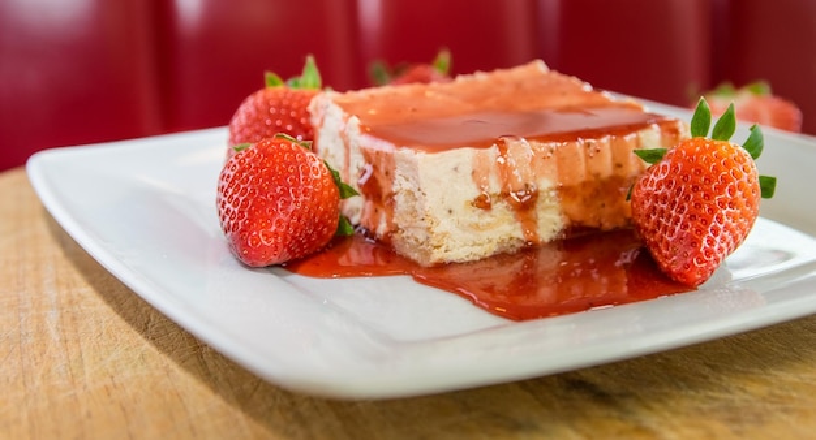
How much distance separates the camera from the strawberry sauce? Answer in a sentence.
Measured from the camera, the strawberry sauce is 37 centimeters away.
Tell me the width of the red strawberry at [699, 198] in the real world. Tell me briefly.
For the red strawberry at [699, 198], the width is 3 centimeters.
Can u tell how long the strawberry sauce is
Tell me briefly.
End to end, the strawberry sauce spans about 10 centimeters.
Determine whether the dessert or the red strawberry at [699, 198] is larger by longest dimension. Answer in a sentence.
Between the dessert and the red strawberry at [699, 198], the physically larger object is the dessert.
